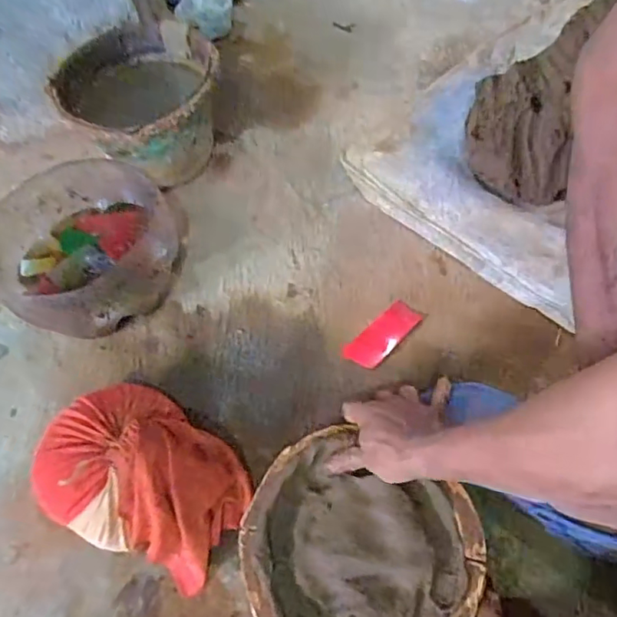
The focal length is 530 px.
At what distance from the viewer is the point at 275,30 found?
3.442 feet

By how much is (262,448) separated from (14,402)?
0.338 m

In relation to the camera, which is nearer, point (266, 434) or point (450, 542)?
point (450, 542)

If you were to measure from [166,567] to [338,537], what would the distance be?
0.191 meters

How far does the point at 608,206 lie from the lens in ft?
1.192

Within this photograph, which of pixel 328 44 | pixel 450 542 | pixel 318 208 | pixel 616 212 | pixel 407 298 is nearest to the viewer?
pixel 616 212

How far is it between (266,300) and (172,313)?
0.134m

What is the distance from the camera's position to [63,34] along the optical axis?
854 mm

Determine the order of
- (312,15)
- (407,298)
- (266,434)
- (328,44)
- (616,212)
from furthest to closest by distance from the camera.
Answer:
(312,15) → (328,44) → (407,298) → (266,434) → (616,212)

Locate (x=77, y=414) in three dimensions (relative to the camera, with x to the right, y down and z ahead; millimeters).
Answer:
(-259, 118, 599)

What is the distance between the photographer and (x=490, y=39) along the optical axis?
92.7 cm

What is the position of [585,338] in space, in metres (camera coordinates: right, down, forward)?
(0.233, 0.026, 0.450)

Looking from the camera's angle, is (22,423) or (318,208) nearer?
(22,423)

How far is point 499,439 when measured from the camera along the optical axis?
14.92 inches

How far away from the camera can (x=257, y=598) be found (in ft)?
1.643

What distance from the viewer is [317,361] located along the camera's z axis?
0.681 m

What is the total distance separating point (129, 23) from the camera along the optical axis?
2.779 feet

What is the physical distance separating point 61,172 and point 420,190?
523 mm

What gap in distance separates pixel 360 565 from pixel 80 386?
1.385 ft

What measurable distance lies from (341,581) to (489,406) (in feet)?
0.739

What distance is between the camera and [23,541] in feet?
1.973

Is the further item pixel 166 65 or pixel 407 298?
pixel 166 65

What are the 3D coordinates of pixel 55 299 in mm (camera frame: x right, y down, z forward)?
(-298, -10, 630)
